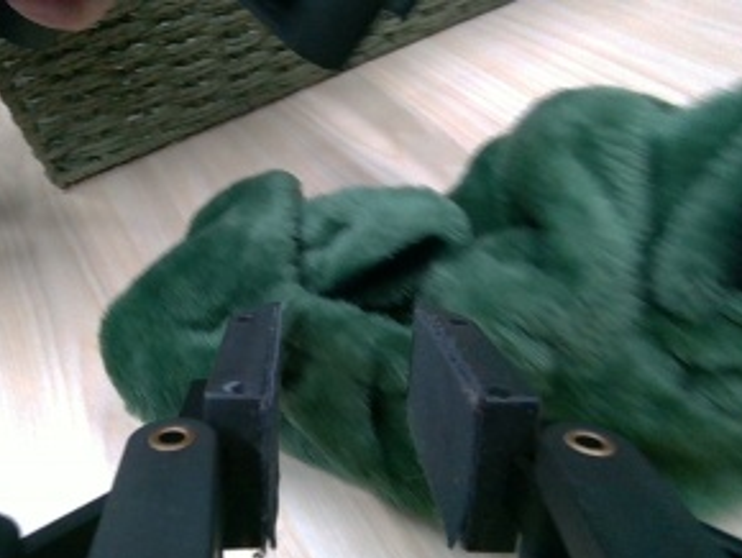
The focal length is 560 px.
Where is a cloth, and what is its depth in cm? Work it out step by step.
Pixel: (576, 249)
Endpoints: (120, 296), (739, 285)
Size in pixels = sqrt((739 - 120)**2 + (296 - 285)**2) = 619 px
Physical size ~ 15.9 cm
Distance = focal length * physical size / size in pixels = 560 * 15.9 / 619 = 14.4 cm
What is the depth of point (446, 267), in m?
0.151
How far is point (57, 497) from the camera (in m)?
0.189
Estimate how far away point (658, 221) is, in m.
0.134
